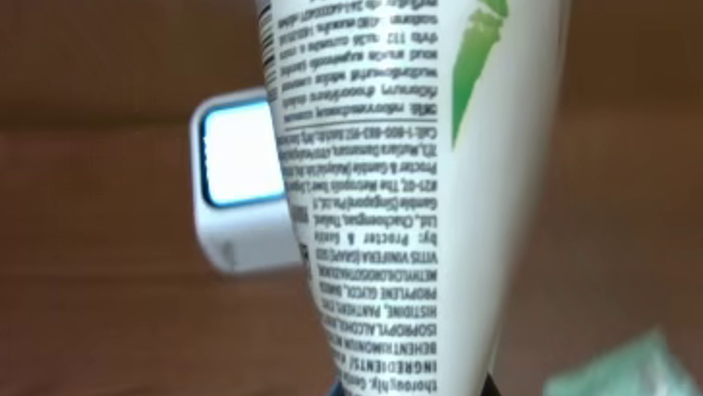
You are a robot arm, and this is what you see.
Compare the depth of point column 601, row 136 and point column 348, row 41. Which is farther?
Point column 601, row 136.
Let me check the distance from point column 348, row 41 to point column 226, row 209. Round it.
~41 centimetres.
What is the depth value of point column 665, row 174? Round it.
~49 centimetres.
Compute the depth of point column 663, row 51 in camera coordinates. Round it.
~47 centimetres.
What's the depth to point column 226, row 209? Round it.
~48 centimetres.
What distance is there between point column 601, row 136 and point column 240, row 188? Round it.
~30 centimetres.
Tell me the distance from the camera to point column 694, row 8. Round it.
~44 centimetres.
